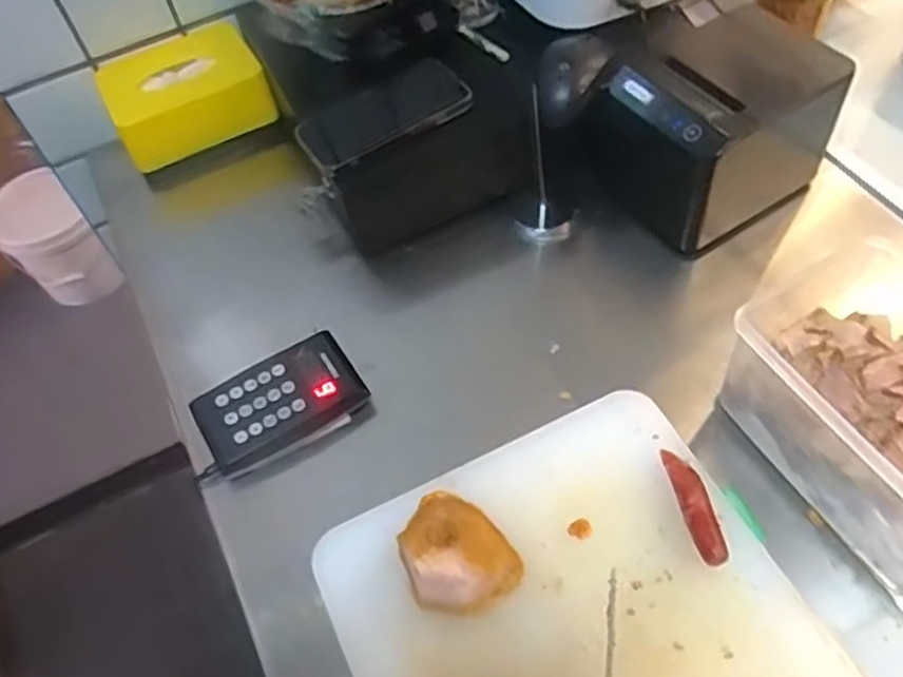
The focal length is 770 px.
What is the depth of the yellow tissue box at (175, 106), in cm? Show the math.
Opposite edges: (113, 123), (260, 64)
True span ≈ 17.4 cm
Span in pixels = √((260 − 113)² + (123 − 64)²) = 158 px
Distance from the camera = focal length × true span ÷ span in pixels = 770 × 17.4 ÷ 158 = 84.8 cm
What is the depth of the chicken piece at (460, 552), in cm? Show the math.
Opposite edges: (399, 555), (519, 555)
True span ≈ 8.0 cm
Span in pixels = 519 − 399 = 120 px
Distance from the camera = focal length × true span ÷ span in pixels = 770 × 8.0 ÷ 120 = 51.3 cm
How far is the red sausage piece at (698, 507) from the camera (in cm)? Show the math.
Opposite edges: (672, 452), (715, 566)
True span ≈ 8.3 cm
Span in pixels = √((715 − 672)² + (566 − 452)²) = 122 px
Distance from the camera = focal length × true span ÷ span in pixels = 770 × 8.3 ÷ 122 = 52.4 cm
